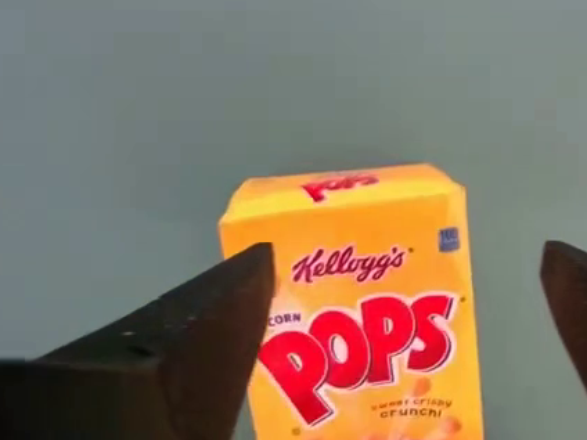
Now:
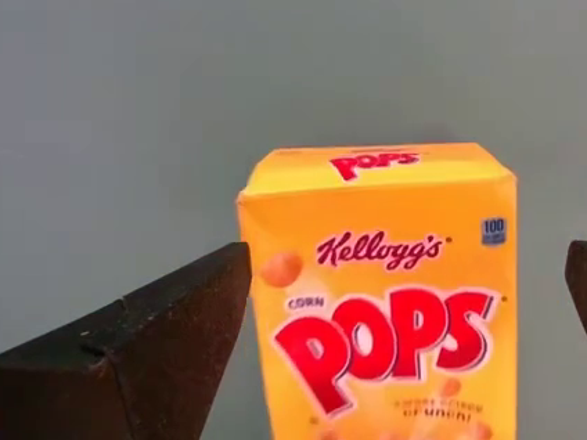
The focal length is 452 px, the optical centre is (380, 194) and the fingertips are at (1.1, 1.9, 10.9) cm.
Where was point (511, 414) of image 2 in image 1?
[477, 406]
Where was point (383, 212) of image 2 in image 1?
[351, 229]
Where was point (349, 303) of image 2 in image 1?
[324, 316]
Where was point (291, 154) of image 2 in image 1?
[264, 182]
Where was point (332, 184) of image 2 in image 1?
[304, 206]
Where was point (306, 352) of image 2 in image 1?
[287, 366]
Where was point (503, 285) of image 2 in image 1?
[460, 287]
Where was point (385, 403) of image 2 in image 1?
[363, 408]
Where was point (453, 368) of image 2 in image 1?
[422, 369]
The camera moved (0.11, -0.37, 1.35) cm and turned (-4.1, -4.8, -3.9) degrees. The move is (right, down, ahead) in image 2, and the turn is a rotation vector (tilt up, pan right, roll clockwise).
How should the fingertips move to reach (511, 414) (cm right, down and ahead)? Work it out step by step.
Match in image 1: (477, 406)
Lens distortion: small
With the camera's turn undone = (477, 406) rotated by (4.1, 4.8, 3.9) degrees = (500, 379)
Disparity in y = 379 - 414 = -35 px
Pixels from centre = 379 - 194 = 185 px
Depth = (focal length · move down - pixels from centre · move ahead) / disparity = (452 · (-0.37) - 185 · 1.35) / (-35) = (-167.24 - 249.75) / (-35) = -416.99 / (-35) = 11.9 cm
Right of the camera = (x - centre x) · depth / focal length = (511 - 380) · 11.9 / 452 = 3.4 cm
Down from the camera = (y - centre y) · depth / focal length = (414 - 194) · 11.9 / 452 = 5.8 cm
From the fingertips = (right, down, depth) - fingertips = (3.4, 5.8, 11.9) - (1.1, 1.9, 10.9) = (2.3, 3.9, 1.0) cm
Would the fingertips close on that exact spot? no
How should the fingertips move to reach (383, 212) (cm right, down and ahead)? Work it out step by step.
Match in image 1: (351, 229)
Lens distortion: small
With the camera's turn undone = (351, 229) rotated by (4.1, 4.8, 3.9) degrees = (388, 196)
Disparity in y = 196 - 212 = -16 px
Pixels from centre = 196 - 194 = 2 px
Depth = (focal length · move down - pixels from centre · move ahead) / disparity = (452 · (-0.37) - 2 · 1.35) / (-16) = (-167.24 - 2.7) / (-16) = -169.94 / (-16) = 10.6 cm
Right of the camera = (x - centre x) · depth / focal length = (383 - 380) · 10.6 / 452 = 0.1 cm
Down from the camera = (y - centre y) · depth / focal length = (212 - 194) · 10.6 / 452 = 0.4 cm
From the fingertips = (right, down, depth) - fingertips = (0.1, 0.4, 10.6) - (1.1, 1.9, 10.9) = (-1.0, -1.5, -0.3) cm
Would the fingertips close on that exact spot? maybe
